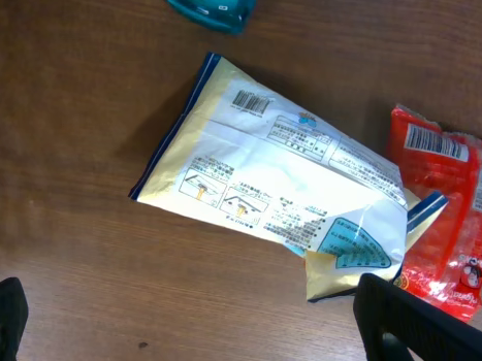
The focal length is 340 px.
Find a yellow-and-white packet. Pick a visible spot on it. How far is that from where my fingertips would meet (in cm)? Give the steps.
Where the fingertips would meet: at (189, 294), depth ≈ 9.5 cm
Yellow-and-white packet: at (276, 186), depth ≈ 24.0 cm
Forward = object depth − fingertip depth = 24.0 − 9.5 = 14.5 cm
Right of the fingertips ≈ 6.0 cm
Down from the fingertips ≈ -2.6 cm
Distance = √(forward² + right² + down²) = √(14.5² + 6.0² + (-2.6)²) = 15.9 cm
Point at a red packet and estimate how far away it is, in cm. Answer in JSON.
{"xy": [450, 217], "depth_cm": 24.6}
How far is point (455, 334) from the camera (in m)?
0.062
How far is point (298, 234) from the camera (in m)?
0.243
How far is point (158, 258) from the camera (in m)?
0.298
